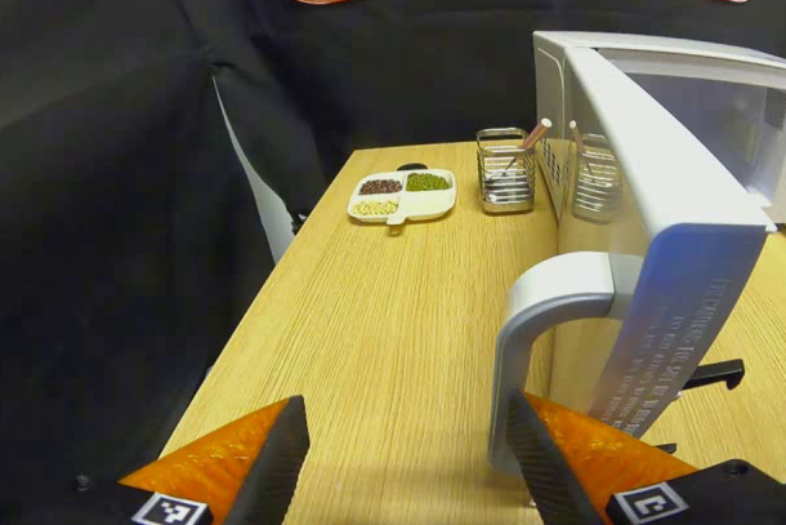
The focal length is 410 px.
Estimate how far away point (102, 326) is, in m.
0.57
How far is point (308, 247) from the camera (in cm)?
56.7
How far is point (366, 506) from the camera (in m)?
0.23
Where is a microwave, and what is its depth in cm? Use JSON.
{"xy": [665, 225], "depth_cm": 7.4}
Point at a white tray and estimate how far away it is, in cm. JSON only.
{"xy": [424, 205], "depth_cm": 60.8}
